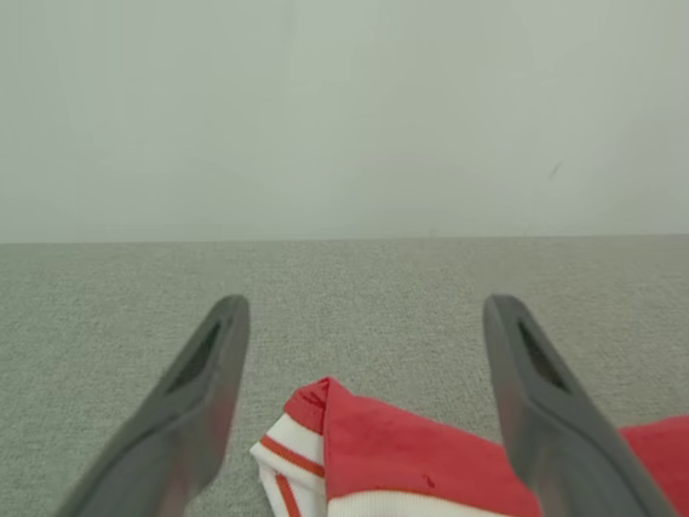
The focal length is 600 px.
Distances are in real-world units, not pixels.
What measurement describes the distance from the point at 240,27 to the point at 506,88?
0.754ft

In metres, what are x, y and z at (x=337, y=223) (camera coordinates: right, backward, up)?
(-0.007, -0.547, 0.032)

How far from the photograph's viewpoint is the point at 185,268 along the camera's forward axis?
354 mm

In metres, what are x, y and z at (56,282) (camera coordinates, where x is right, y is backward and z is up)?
(-0.162, -0.333, -0.014)

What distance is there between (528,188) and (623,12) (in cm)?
16.7

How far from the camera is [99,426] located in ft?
0.75

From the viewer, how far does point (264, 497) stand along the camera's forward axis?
7.88 inches

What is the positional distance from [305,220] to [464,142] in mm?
160

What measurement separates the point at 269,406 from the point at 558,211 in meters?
0.41

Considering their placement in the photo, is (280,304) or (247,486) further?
(280,304)

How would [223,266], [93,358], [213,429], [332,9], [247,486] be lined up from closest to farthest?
1. [213,429]
2. [247,486]
3. [93,358]
4. [223,266]
5. [332,9]

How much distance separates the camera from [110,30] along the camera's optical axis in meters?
0.46

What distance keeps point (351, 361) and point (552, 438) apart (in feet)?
0.63

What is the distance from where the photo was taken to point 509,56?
0.50m

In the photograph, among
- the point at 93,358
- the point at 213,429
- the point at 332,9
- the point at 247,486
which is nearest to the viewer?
the point at 213,429

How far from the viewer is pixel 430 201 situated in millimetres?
546

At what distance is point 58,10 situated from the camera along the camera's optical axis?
453mm

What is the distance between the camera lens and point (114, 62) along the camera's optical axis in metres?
0.47

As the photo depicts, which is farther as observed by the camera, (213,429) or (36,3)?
(36,3)

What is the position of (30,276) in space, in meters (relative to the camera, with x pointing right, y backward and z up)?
(-0.181, -0.341, -0.011)

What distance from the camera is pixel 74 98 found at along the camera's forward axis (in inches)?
18.92

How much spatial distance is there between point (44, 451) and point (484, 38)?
0.44 metres

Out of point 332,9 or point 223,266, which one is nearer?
point 223,266
